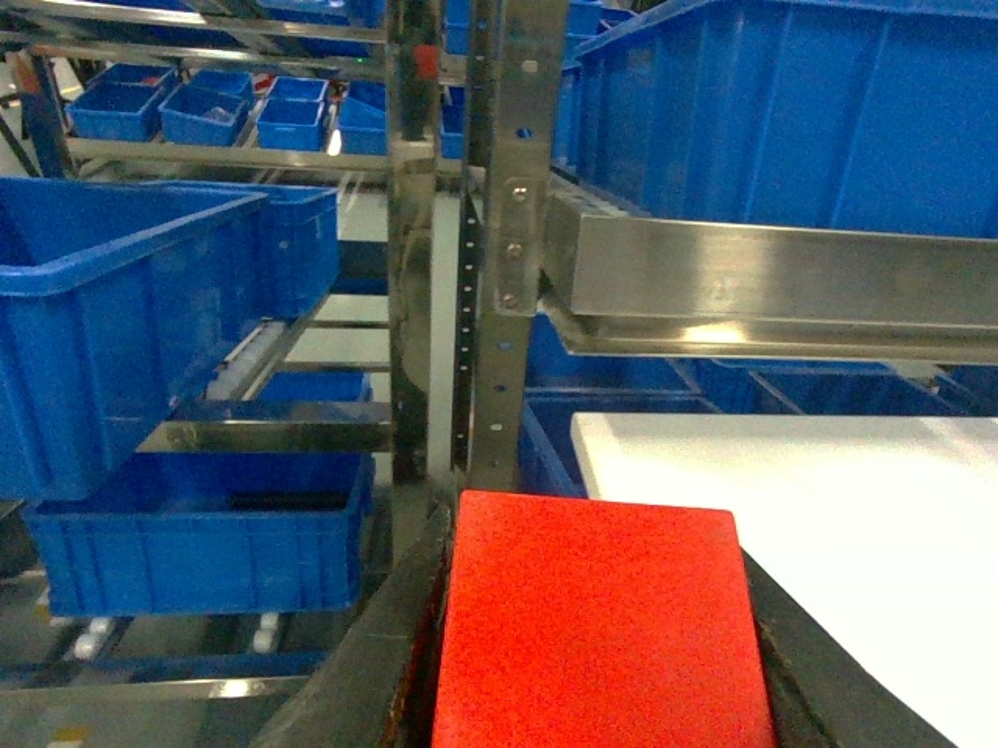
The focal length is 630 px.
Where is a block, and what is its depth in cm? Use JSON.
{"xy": [602, 625], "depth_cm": 6.9}
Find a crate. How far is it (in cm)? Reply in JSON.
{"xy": [109, 314], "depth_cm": 45.1}
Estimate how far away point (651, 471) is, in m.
0.49
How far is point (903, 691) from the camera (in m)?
0.34
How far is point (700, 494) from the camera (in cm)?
47.7
